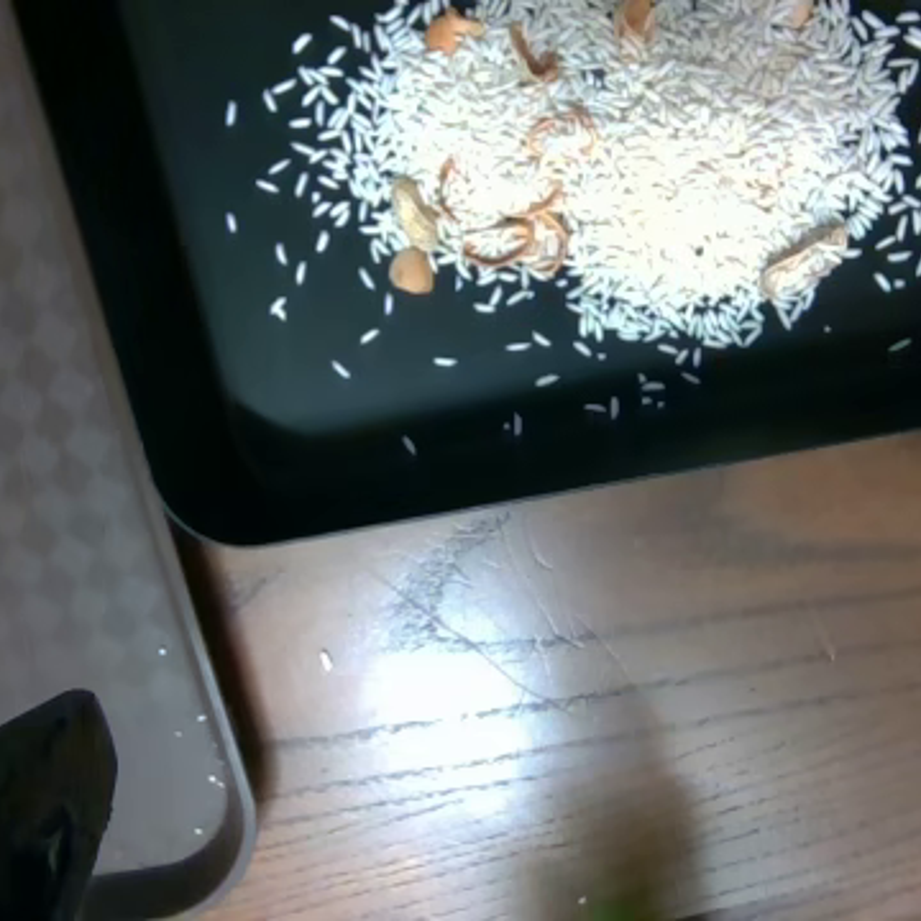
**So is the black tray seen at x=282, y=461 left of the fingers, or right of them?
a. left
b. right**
a.

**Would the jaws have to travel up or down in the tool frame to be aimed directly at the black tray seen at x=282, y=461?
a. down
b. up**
a.

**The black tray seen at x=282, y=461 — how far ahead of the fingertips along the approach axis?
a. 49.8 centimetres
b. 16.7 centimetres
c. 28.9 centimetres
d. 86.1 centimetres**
b.

